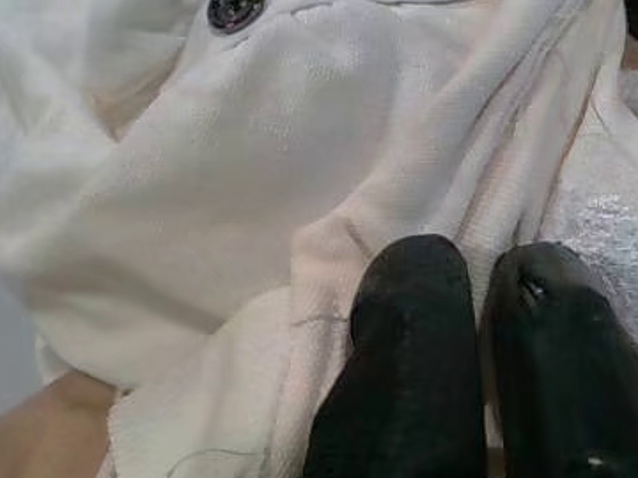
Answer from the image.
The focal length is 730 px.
**Find the depth of point x=114, y=220.**
approximately 12.8 centimetres

**Is the camera more than 5 centimetres away from point x=139, y=432? Yes or no?**
yes

**How far does the camera sit from point x=422, y=404?**
approximately 6.6 centimetres

**Compute the norm of the vector from point x=601, y=206 to point x=114, y=220.**
approximately 8.0 centimetres

**What depth does the camera see point x=103, y=142 at?**
approximately 13.9 centimetres

**Who's closer to the camera, point x=71, y=151 or point x=601, y=206?**
point x=601, y=206

